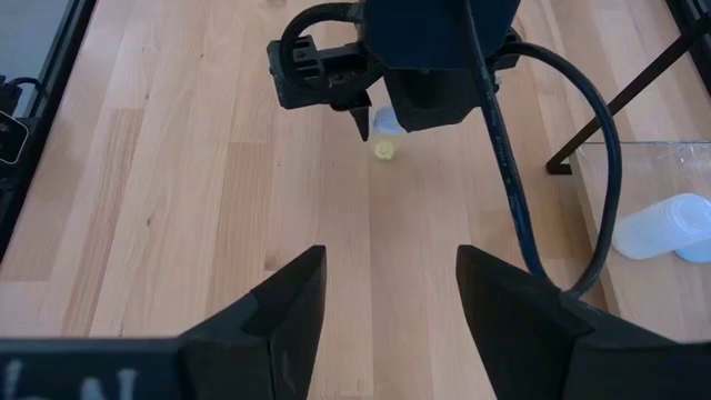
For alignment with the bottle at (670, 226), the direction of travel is right.
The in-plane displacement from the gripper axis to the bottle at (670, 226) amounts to 0.199m right and 0.046m down.
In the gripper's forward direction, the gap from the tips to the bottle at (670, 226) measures 0.121m.
